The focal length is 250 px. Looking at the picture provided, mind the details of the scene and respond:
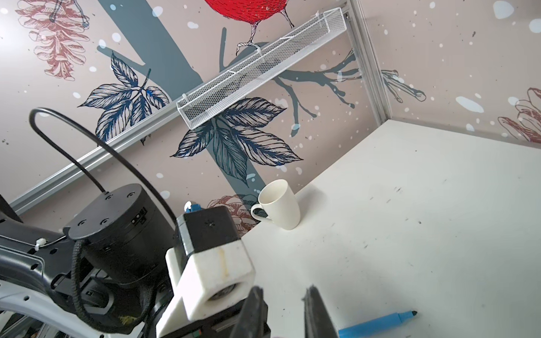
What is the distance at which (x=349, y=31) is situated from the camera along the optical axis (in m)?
0.723

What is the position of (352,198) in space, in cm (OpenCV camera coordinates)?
(20.1, 6.6, 61.0)

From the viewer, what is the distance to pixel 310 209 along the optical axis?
66.1 cm

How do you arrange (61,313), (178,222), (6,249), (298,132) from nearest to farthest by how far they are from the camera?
1. (178,222)
2. (6,249)
3. (61,313)
4. (298,132)

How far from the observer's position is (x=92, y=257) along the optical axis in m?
0.200

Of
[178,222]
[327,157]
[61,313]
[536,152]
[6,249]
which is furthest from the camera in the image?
[327,157]

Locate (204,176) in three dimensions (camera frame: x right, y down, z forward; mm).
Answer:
(-181, 17, 708)

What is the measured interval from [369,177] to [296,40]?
0.375 m

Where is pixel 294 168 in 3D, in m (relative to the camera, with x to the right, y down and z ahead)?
(0.077, -0.004, 0.798)

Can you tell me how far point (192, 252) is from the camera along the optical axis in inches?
5.14

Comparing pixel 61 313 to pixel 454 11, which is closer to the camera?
pixel 61 313

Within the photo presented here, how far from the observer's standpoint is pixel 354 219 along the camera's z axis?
560mm

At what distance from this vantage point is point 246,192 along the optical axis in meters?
0.766

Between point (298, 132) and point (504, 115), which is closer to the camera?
point (504, 115)

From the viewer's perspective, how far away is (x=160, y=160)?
65.8 centimetres

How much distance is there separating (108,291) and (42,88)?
51.0cm

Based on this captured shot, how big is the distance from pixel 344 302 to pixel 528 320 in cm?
23.8

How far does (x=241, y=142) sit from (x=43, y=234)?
18.58 inches

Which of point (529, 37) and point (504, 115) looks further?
point (504, 115)

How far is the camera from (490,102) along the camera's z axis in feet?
1.735

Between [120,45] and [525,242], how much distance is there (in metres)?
0.819

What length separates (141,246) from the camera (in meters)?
0.206

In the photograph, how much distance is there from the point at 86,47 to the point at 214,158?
35.6cm
